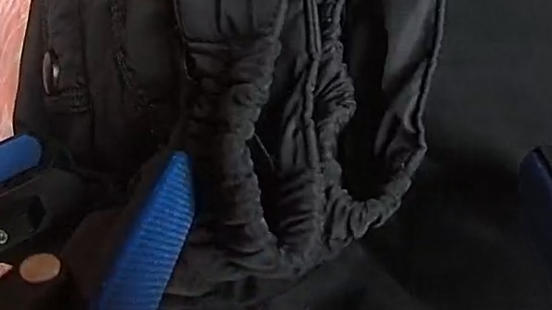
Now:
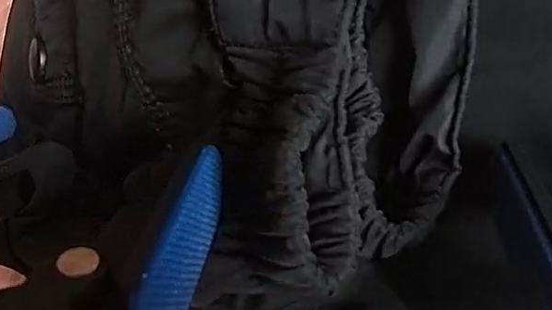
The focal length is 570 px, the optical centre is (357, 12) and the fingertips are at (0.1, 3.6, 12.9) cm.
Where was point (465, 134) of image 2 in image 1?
[433, 114]
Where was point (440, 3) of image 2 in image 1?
out of view
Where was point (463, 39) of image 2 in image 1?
[431, 26]
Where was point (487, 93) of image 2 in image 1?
[472, 83]
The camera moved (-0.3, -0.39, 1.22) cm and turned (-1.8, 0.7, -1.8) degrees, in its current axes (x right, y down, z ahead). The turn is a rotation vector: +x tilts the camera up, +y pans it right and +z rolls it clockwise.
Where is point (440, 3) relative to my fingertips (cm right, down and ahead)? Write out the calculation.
Same point in image 1: out of view, so can't triangulate
Depth by eye: about 11.8 cm
Right of the camera = (x - centre x) * depth / focal length = (440 - 357) * 11.8 / 570 = 1.7 cm
Down from the camera = (y - centre y) * depth / focal length = (3 - 12) * 11.8 / 570 = -0.2 cm
From the fingertips = (right, down, depth) - fingertips = (1.7, -0.2, 11.8) - (0.1, 3.6, 12.9) = (1.6, -3.8, -1.1) cm
Is that point where the fingertips would close? no
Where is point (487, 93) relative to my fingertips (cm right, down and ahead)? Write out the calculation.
Same point in image 1: (472, 83)
Lens distortion: small
Without the rotation = (472, 83) rotated by (1.8, -0.7, 1.8) degrees = (462, 68)
Disparity in x = 462 - 487 = -25 px
Pixels from centre = 462 - 357 = 105 px
Depth = (focal length * move right - pixels from centre * move ahead) / disparity = (570 * (-0.3) - 105 * 1.22) / (-25) = (-171 - 128.1) / (-25) = -299.1 / (-25) = 12.0 cm
Right of the camera = (x - centre x) * depth / focal length = (487 - 357) * 12.0 / 570 = 2.7 cm
Down from the camera = (y - centre y) * depth / focal length = (93 - 12) * 12.0 / 570 = 1.7 cm
From the fingertips = (right, down, depth) - fingertips = (2.7, 1.7, 12.0) - (0.1, 3.6, 12.9) = (2.6, -1.9, -0.9) cm
Is that point where the fingertips would close? no
